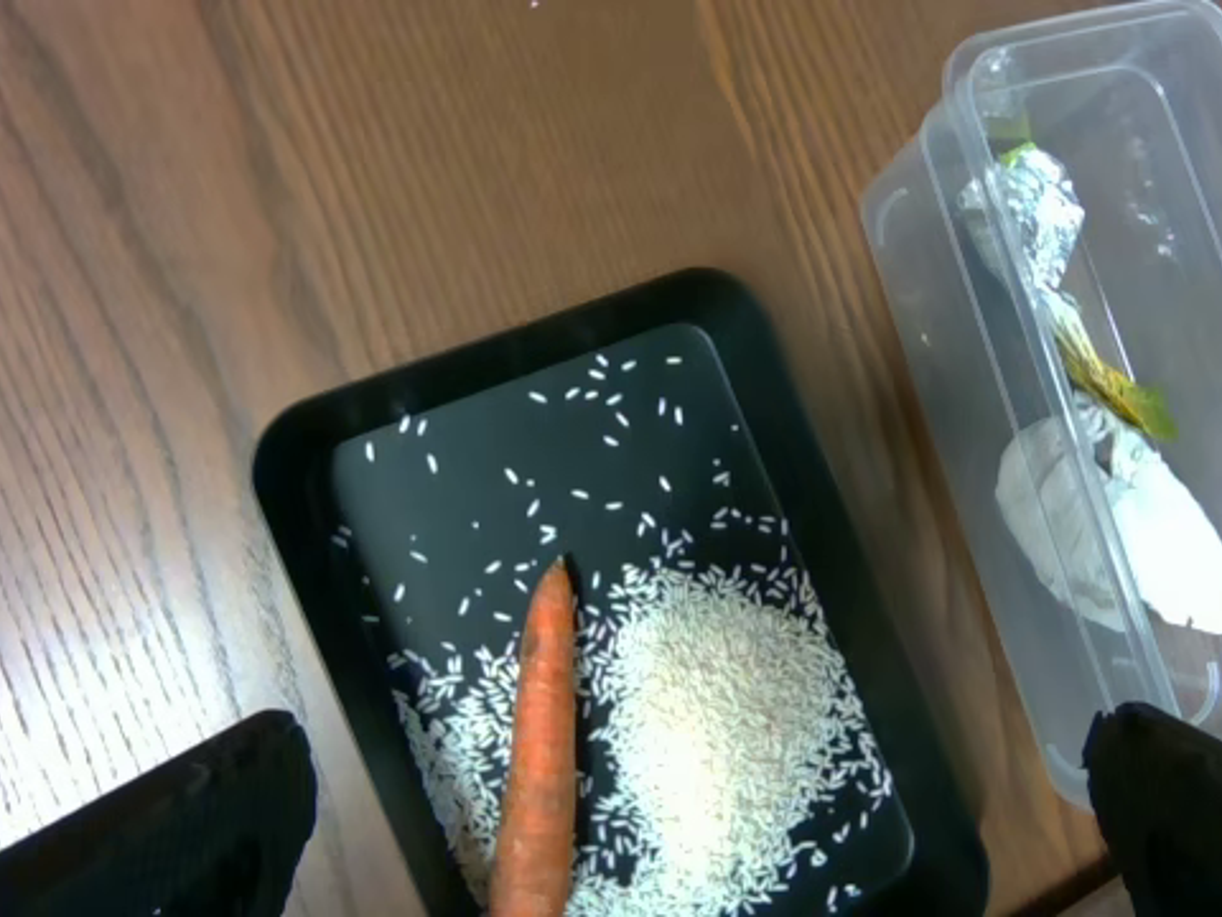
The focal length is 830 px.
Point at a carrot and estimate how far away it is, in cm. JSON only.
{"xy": [540, 801], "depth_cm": 28.7}
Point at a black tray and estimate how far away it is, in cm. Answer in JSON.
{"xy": [449, 513], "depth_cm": 30.9}
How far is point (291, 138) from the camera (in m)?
0.309
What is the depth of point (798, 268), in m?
0.356
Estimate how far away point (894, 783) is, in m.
0.340
